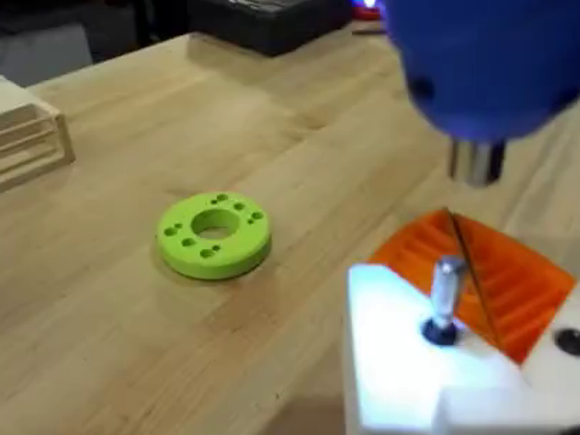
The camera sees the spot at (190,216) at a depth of 16.4 inches.
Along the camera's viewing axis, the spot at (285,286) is 15.3 inches out.
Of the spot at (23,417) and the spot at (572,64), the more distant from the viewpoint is the spot at (23,417).
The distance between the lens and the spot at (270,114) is 23.6 inches.
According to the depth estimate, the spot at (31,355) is 13.2 inches from the camera.
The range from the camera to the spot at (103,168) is 19.7 inches.
